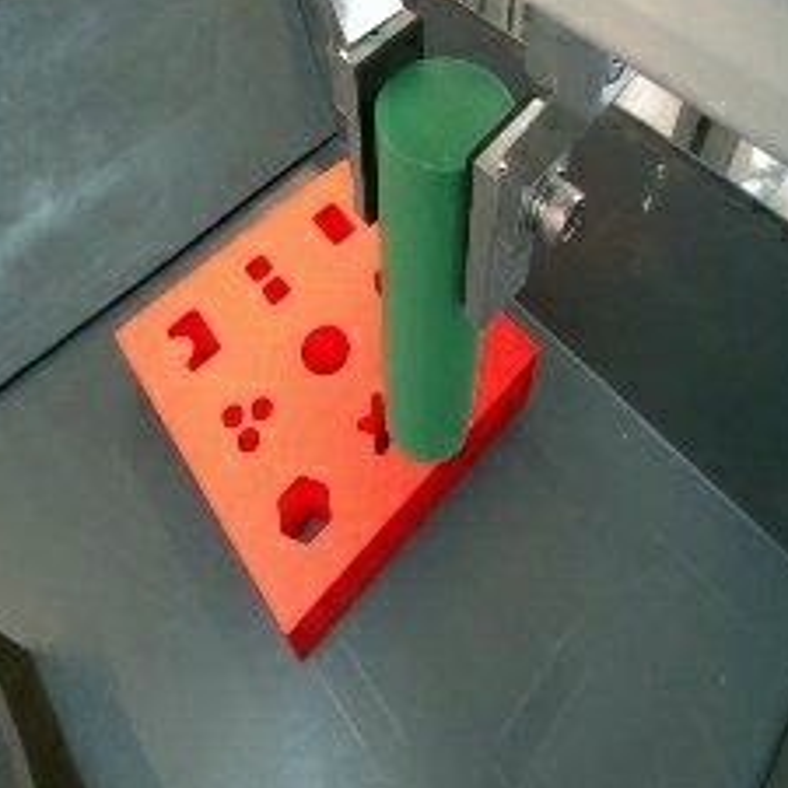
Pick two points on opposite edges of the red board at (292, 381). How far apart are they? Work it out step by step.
Actual span: about 23.7 cm
Endpoints: (183, 279), (428, 509)
Span in pixels = sqrt((428 - 183)^2 + (509 - 279)^2) = 336 px
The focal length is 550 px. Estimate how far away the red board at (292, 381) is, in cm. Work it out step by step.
Depth = focal length * actual span / span in pixels = 550 * 23.7 / 336 = 38.8 cm
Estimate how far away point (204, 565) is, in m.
0.382
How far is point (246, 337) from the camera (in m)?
0.411
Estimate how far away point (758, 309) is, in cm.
34.8
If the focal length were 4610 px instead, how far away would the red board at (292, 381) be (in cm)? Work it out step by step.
Depth = focal length * actual span / span in pixels = 4610 * 23.7 / 336 = 325.2 cm
